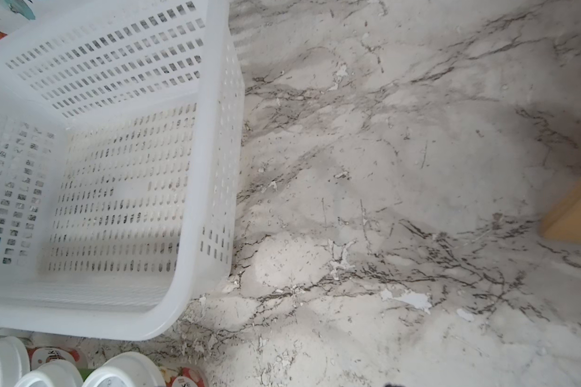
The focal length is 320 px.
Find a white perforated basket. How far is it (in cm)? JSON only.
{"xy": [87, 162], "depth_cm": 38.7}
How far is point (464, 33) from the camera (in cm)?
24.1
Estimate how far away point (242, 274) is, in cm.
27.2
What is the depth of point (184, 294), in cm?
16.7
